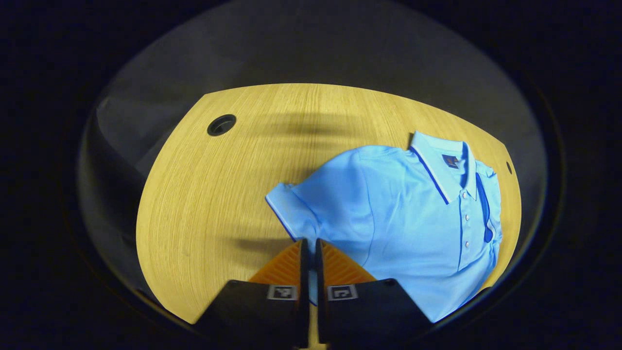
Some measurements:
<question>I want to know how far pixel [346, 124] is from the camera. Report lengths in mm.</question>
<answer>Approx. 217 mm.</answer>
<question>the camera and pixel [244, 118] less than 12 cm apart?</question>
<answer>No.</answer>
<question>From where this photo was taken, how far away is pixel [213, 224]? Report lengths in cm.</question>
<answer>Approx. 15.5 cm.</answer>
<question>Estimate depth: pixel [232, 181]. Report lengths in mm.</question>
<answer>Approx. 179 mm.</answer>
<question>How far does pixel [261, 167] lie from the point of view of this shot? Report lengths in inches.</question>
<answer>Approx. 7.3 in.</answer>
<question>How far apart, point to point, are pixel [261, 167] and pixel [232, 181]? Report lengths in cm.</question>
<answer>Approx. 4.3 cm.</answer>
